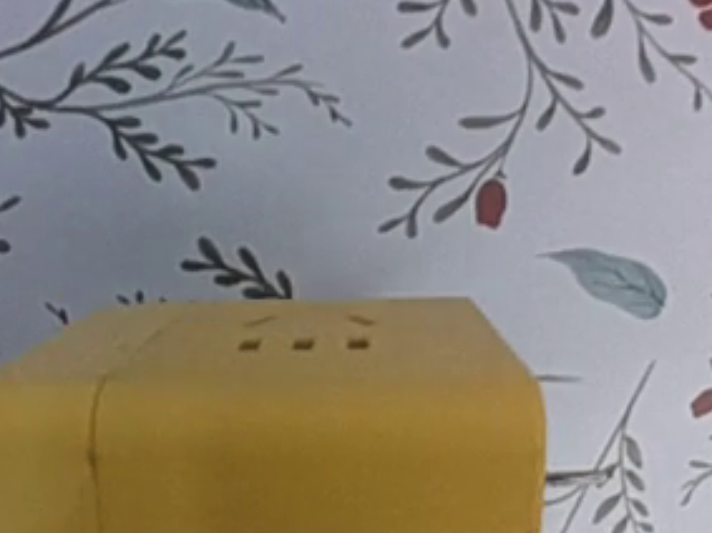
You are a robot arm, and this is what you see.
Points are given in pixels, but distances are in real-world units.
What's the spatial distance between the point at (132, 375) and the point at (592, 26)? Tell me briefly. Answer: Roughly 0.147 m.
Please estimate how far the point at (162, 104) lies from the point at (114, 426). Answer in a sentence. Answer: The distance is about 0.120 m.
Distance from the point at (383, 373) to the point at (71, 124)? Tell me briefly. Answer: About 0.125 m apart.
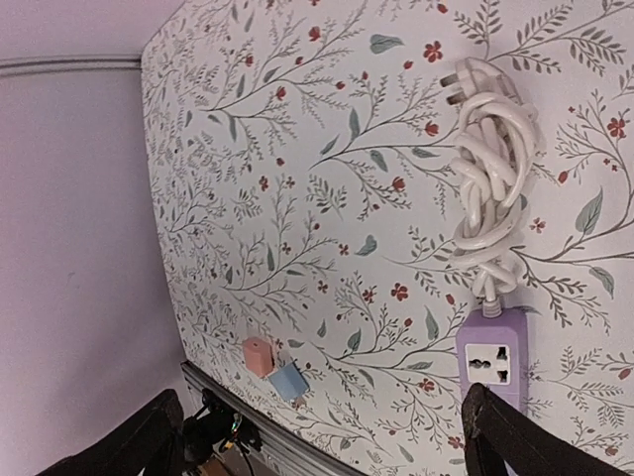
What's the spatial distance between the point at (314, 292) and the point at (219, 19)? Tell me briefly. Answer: Roughly 0.380 m.
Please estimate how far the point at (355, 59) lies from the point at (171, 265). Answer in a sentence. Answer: The distance is about 0.544 m.
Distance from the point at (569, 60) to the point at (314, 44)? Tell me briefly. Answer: About 0.226 m apart.
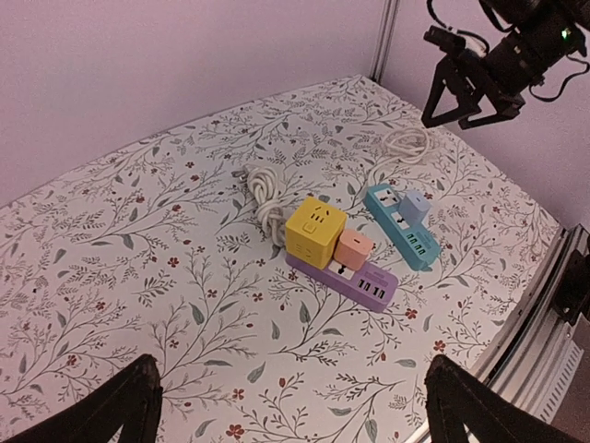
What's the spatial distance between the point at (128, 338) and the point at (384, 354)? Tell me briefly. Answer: Roughly 0.336 m.
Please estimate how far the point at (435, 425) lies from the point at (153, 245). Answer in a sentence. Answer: The distance is about 0.454 m.
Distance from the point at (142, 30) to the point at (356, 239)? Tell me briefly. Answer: About 0.508 m apart.
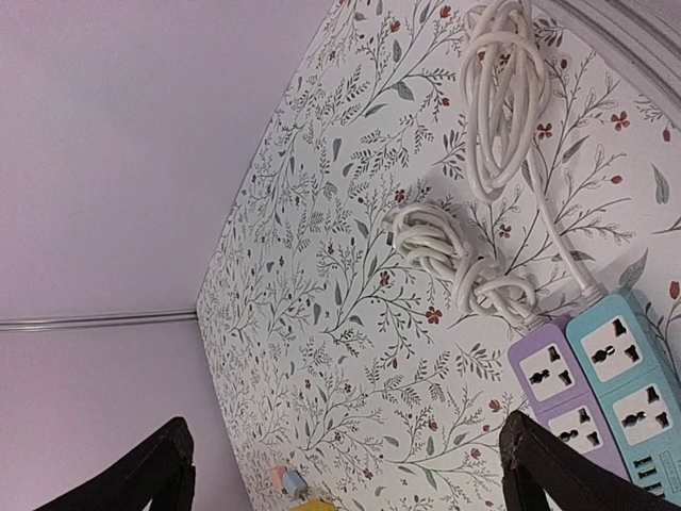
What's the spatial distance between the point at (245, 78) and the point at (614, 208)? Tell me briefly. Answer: Roughly 0.533 m.
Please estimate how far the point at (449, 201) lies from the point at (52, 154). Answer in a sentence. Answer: The distance is about 0.622 m.
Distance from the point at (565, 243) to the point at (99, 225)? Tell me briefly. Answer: About 0.800 m apart.
